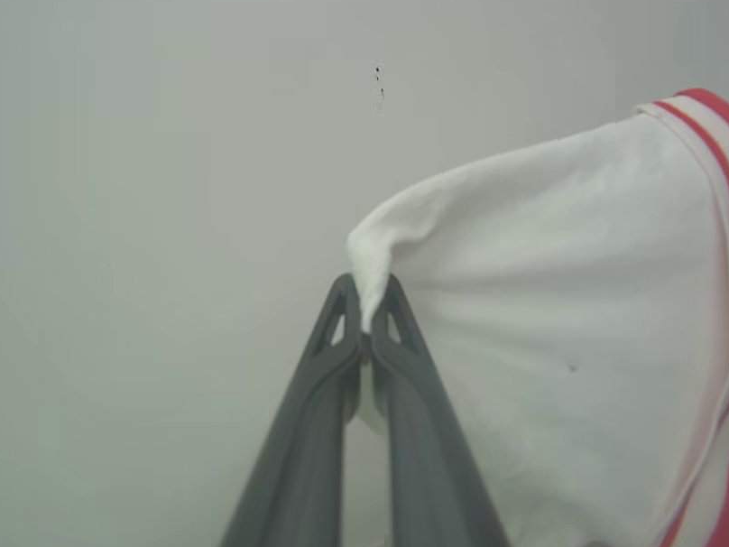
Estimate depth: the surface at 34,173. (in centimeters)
Around 50.7 cm.
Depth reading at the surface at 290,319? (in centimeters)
Around 59.3 cm.
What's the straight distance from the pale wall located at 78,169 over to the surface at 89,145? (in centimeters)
Around 3.2 cm.
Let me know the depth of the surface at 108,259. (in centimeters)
Around 55.1 cm.
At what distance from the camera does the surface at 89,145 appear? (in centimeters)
Around 51.6 cm.
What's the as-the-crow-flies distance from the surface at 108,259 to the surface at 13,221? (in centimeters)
Around 11.5 cm.
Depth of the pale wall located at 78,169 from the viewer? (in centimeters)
Around 52.2 cm.
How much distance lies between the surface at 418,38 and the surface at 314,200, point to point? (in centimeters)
Around 23.7 cm.
